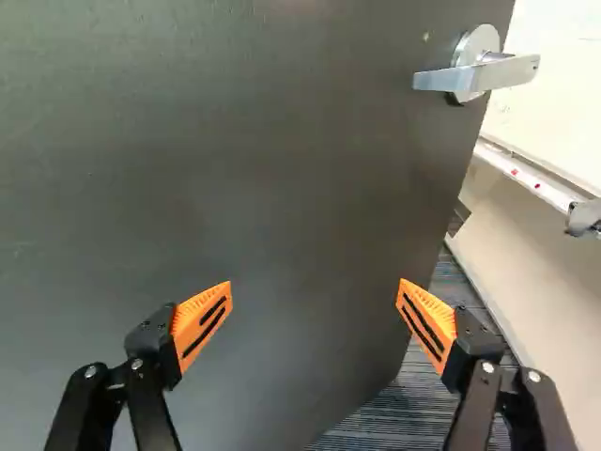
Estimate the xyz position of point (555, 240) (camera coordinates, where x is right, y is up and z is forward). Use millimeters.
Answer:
(899, -15, 791)

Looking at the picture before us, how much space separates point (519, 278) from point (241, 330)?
3.830 feet

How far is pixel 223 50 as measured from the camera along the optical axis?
0.17 m

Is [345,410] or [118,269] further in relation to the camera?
[345,410]

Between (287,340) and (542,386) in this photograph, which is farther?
(287,340)

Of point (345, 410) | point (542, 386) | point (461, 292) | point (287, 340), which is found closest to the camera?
point (542, 386)

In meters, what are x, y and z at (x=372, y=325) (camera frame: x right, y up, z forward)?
(0.154, -0.216, 0.538)

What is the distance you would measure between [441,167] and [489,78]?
158mm

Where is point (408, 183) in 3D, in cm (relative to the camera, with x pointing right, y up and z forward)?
(15.3, 8.1, 34.4)

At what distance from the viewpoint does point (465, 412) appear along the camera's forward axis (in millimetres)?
85

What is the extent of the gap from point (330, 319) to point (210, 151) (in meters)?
0.36

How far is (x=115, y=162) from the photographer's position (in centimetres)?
17.2

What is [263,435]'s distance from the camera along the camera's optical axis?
0.55 m

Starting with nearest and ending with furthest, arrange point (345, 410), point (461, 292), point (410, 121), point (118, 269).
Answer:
point (118, 269), point (410, 121), point (345, 410), point (461, 292)

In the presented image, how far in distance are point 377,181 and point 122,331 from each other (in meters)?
0.36

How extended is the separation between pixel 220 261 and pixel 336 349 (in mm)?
380

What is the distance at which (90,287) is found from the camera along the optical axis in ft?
0.68

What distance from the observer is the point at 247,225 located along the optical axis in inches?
9.88

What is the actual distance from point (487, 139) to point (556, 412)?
1.23 m

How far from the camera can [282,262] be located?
303 millimetres

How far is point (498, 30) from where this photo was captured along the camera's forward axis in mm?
282

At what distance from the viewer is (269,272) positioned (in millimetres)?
300

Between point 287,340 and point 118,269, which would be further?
point 287,340
